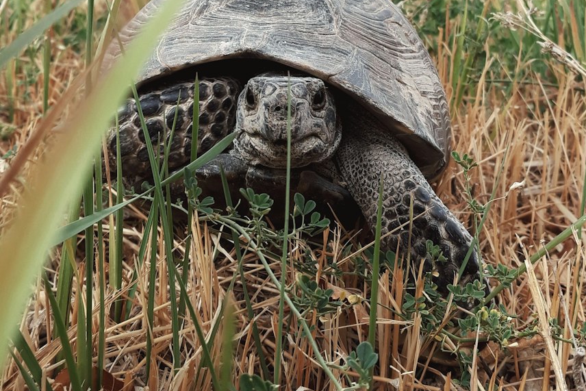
the tortoise camera range - 42 centimeters
measured distance pixel (435, 341) to the tortoise at pixel (311, 89) - 12 centimeters
pixel (187, 384) / pixel (489, 332) distance - 11 centimeters
pixel (435, 341) depth from viewpoint - 37 centimeters
pixel (187, 384) compared to pixel (313, 134), nearer - pixel (187, 384)
viewer distance to pixel (489, 332) - 35 centimeters
